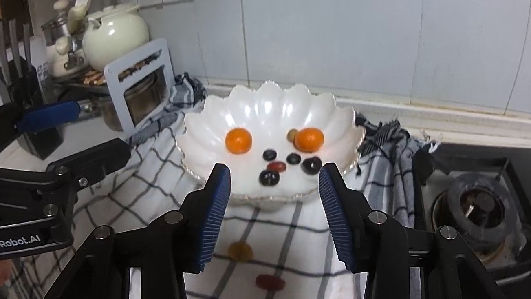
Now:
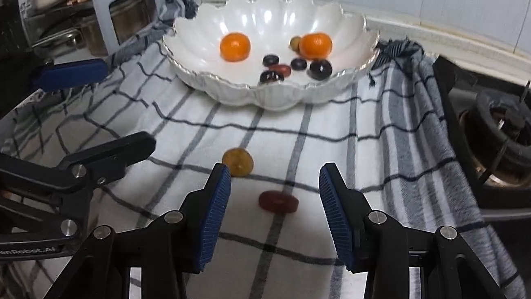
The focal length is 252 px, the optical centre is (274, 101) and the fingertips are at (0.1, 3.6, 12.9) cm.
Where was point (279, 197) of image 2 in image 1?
[271, 279]
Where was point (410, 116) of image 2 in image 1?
[387, 206]
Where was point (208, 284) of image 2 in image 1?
out of view
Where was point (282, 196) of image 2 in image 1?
[273, 278]
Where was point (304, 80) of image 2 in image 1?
[298, 175]
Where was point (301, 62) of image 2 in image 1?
[296, 158]
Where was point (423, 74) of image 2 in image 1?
[402, 167]
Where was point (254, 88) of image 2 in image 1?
[253, 188]
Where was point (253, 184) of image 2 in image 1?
[252, 267]
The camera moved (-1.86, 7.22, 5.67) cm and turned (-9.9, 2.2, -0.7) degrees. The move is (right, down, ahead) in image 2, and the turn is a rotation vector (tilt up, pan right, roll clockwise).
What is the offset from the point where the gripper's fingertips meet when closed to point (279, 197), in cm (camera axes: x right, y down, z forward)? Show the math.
In image 1: (271, 279)
Lens distortion: too large to triangulate
Depth ≈ 18.8 cm
Right of the camera ≈ 0.4 cm
Down from the camera ≈ 7.6 cm
From the fingertips = (right, down, depth) − fingertips = (0.4, 7.6, 18.8) − (0.1, 3.6, 12.9) = (0.3, 4.0, 5.9) cm
Between the fingers? no
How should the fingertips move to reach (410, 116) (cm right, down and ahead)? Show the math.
In image 1: (387, 206)
Lens distortion: too large to triangulate
Depth ≈ 26.4 cm
Right of the camera ≈ 15.8 cm
Down from the camera ≈ 1.8 cm
From the fingertips = (right, down, depth) − fingertips = (15.8, 1.8, 26.4) − (0.1, 3.6, 12.9) = (15.7, -1.8, 13.5) cm
Between the fingers? no
